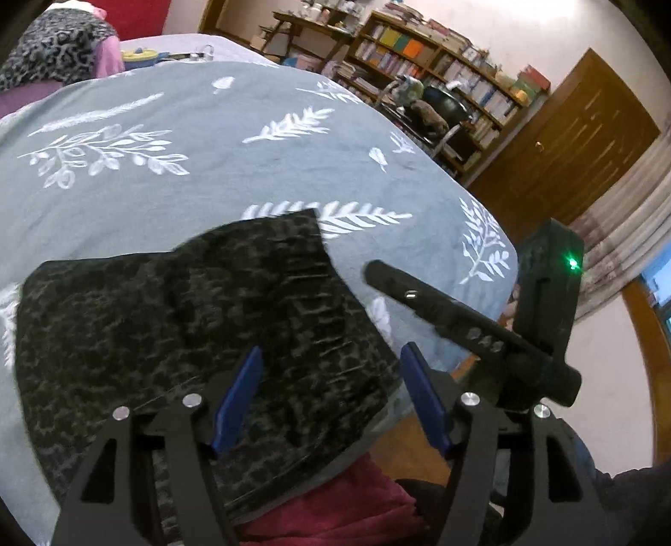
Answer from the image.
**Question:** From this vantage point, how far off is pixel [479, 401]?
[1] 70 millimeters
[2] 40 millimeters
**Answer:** [1]

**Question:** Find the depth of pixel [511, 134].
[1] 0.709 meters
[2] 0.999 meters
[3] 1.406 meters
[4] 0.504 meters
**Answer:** [3]

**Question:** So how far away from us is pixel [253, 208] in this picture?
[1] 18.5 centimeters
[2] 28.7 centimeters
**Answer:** [2]

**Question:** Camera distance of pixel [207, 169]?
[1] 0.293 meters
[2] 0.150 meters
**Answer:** [1]

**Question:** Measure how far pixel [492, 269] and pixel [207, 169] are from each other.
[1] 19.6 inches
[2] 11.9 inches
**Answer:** [1]

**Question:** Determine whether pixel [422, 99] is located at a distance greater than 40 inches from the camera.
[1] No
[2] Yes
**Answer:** [2]

